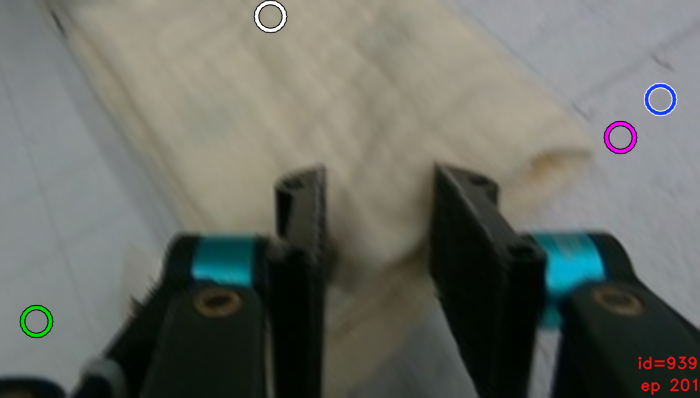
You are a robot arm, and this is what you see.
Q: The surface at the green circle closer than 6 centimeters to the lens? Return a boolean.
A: False
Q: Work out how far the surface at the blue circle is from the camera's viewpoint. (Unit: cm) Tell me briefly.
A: 12.7 centimeters from the camera.
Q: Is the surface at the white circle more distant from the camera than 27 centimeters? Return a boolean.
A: False
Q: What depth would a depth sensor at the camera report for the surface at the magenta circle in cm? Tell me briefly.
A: Maybe 12.4 centimeters.
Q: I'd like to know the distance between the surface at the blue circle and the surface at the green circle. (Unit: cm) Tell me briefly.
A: I'd say 15.0 centimeters.
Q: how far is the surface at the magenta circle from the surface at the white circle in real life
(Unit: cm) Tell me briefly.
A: Roughly 8.9 centimeters.
